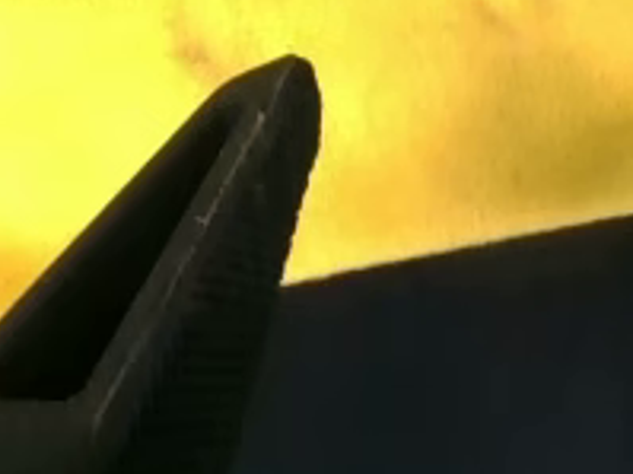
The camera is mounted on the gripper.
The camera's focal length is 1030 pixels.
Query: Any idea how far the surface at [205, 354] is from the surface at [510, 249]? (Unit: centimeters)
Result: 18.0 centimeters.
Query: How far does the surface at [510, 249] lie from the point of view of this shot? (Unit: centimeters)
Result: 27.8 centimeters.
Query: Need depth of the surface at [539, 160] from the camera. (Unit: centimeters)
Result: 25.9 centimeters.
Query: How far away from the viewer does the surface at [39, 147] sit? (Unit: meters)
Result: 0.258 meters.
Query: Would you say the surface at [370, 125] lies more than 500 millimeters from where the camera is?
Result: No.
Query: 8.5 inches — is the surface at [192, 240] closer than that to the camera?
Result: Yes.
